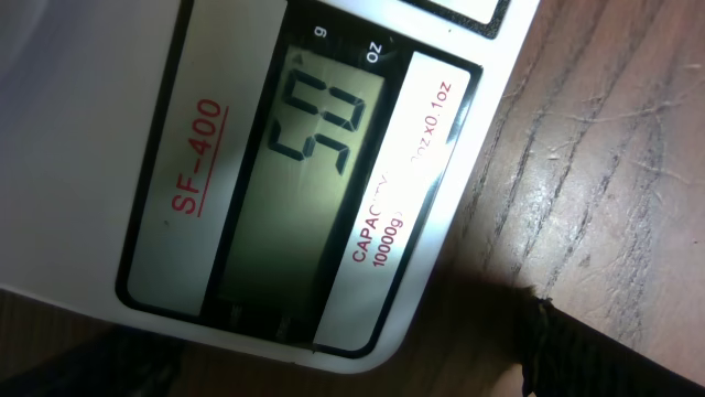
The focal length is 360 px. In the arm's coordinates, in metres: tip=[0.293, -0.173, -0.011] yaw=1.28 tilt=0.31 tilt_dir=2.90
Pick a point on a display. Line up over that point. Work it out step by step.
Display: at (326, 94)
Spot straight below the gripper: (350, 325)
Offset right in the image ~ -0.006 m
Offset up in the image ~ 0.057 m
Image right, in the arm's axes = (cos(yaw), sin(yaw)) = (cos(1.28), sin(1.28)) = (0.287, 0.958)
Image up, in the arm's axes = (-sin(yaw), cos(yaw)) = (-0.958, 0.287)
Move = offset right * image right + offset up * image up = -0.006 * (0.287, 0.958) + 0.057 * (-0.958, 0.287) = (-0.056, 0.011) m
Target = tip + move = (0.293, -0.173) + (-0.056, 0.011) = (0.237, -0.162) m
Distance to move = sqrt((-0.056)**2 + 0.011**2) = 0.057 m
Lined up before moving (within 0.02 m)? 0.057 >= 0.02, so no
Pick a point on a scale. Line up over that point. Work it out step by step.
Scale: at (243, 136)
Spot straight below the gripper: (350, 325)
Offset right in the image ~ -0.021 m
Offset up in the image ~ 0.049 m
Image right, in the arm's axes = (cos(yaw), sin(yaw)) = (cos(1.28), sin(1.28)) = (0.287, 0.958)
Image up, in the arm's axes = (-sin(yaw), cos(yaw)) = (-0.958, 0.287)
Move = offset right * image right + offset up * image up = -0.021 * (0.287, 0.958) + 0.049 * (-0.958, 0.287) = (-0.053, -0.006) m
Target = tip + move = (0.293, -0.173) + (-0.053, -0.006) = (0.240, -0.179) m
Distance to move = sqrt((-0.053)**2 + (-0.006)**2) = 0.053 m
Lined up before moving (within 0.02 m)? 0.053 >= 0.02, so no
